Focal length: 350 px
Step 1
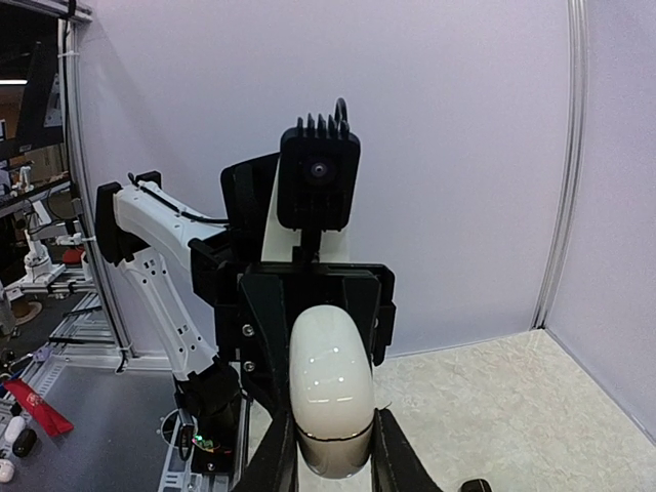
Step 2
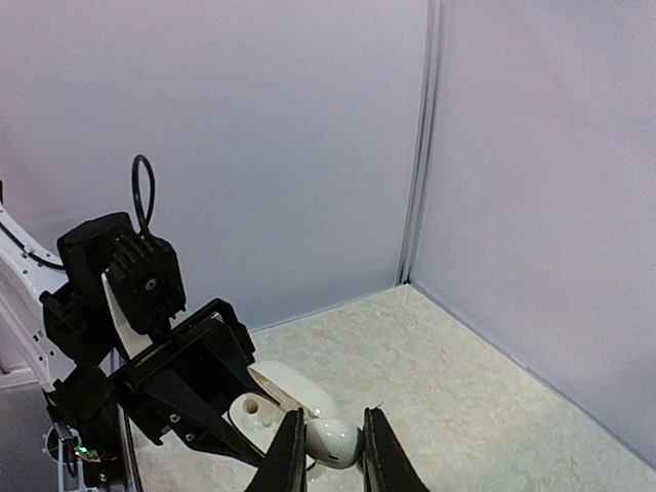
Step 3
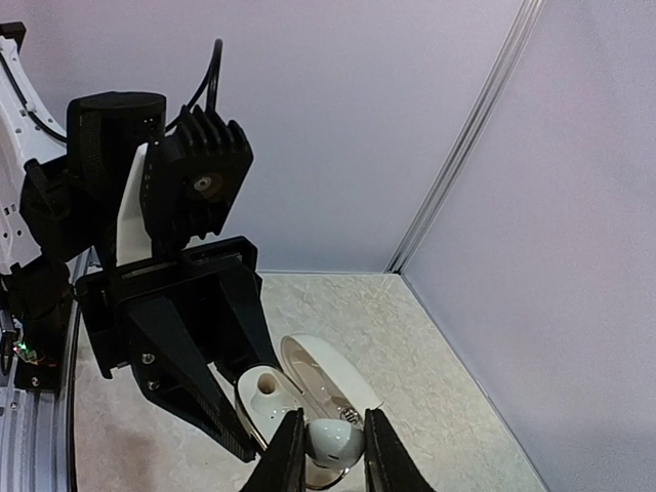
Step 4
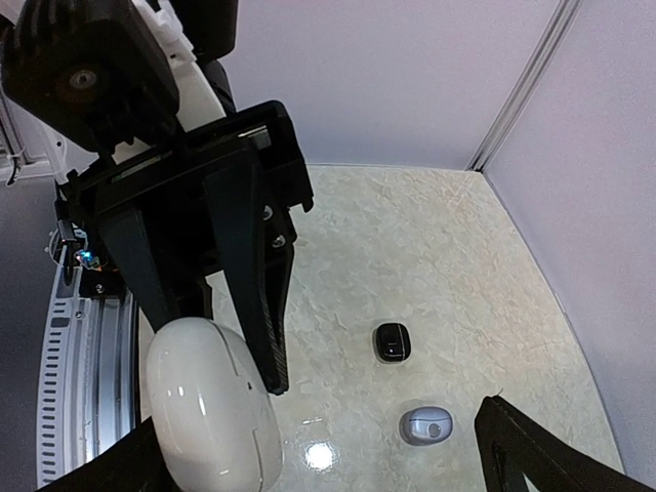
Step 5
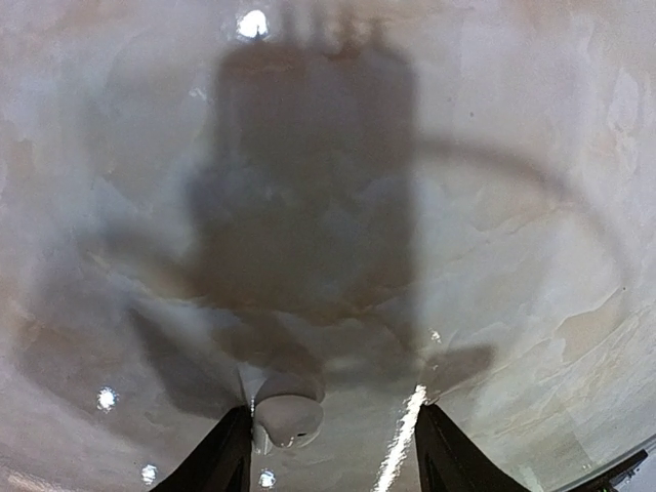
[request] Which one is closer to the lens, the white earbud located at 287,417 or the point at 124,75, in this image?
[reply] point at 124,75
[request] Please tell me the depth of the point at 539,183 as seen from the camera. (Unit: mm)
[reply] 71
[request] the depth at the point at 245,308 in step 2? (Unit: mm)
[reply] 731
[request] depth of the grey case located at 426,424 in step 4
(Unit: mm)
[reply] 370
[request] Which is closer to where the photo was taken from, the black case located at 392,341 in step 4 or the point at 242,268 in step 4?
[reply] point at 242,268 in step 4
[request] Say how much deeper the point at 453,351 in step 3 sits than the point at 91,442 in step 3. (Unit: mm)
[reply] 411
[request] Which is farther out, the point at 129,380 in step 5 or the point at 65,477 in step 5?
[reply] point at 65,477 in step 5
